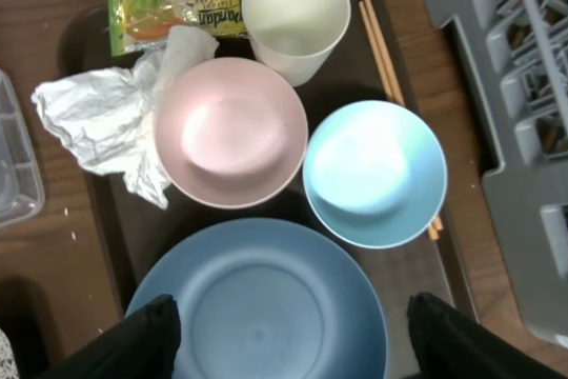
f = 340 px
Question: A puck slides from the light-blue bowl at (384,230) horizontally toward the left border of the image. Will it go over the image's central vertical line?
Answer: Yes

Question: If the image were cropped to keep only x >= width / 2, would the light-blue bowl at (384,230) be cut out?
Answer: No

